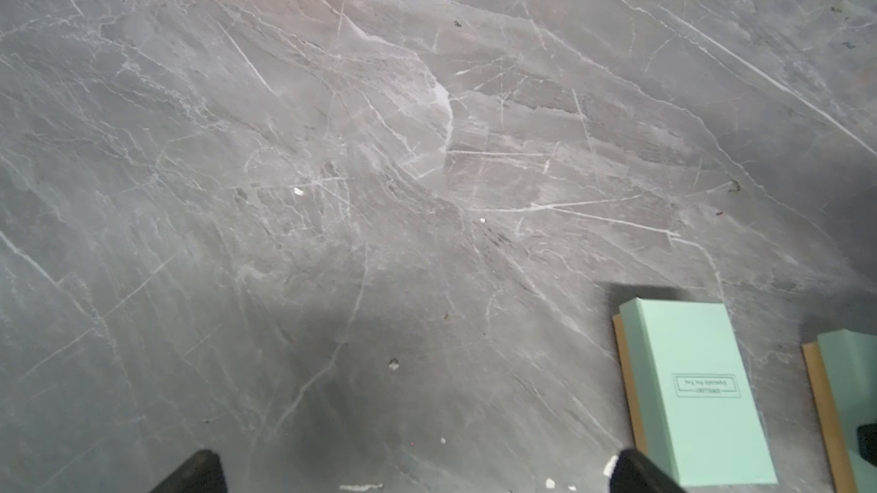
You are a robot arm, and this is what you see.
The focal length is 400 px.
Q1. gripper to the mint-green box @ (705,438): go left or go right? Tell me briefly.
A1. Right, I think.

Q2. The mint-green box @ (705,438) — how far ahead of the fingertips along the approach axis, in centimeters? Tell me briefly.
A2. About 6.3 cm, forward only.

